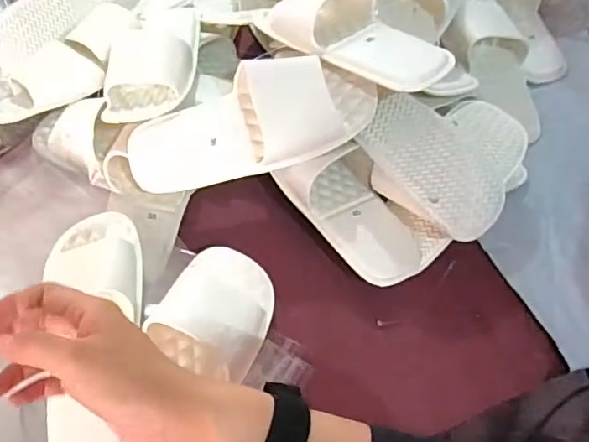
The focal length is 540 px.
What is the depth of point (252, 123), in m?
0.557
